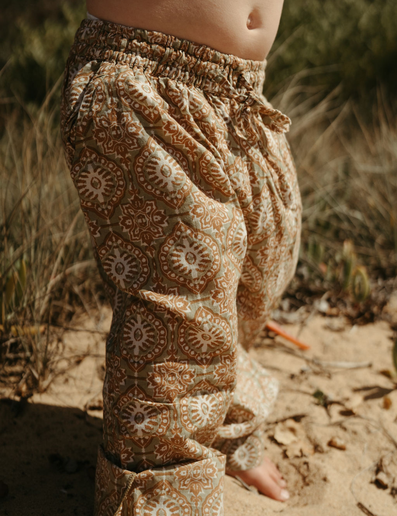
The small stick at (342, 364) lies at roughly 102.8 centimetres from the camera.
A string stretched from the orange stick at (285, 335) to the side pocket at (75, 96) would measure 53.3 centimetres.
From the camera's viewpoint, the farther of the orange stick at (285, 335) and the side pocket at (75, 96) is the orange stick.
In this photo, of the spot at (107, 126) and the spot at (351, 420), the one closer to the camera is the spot at (107, 126).
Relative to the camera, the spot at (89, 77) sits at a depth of 64.8 centimetres.
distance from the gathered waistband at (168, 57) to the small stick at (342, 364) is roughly 54.6 centimetres
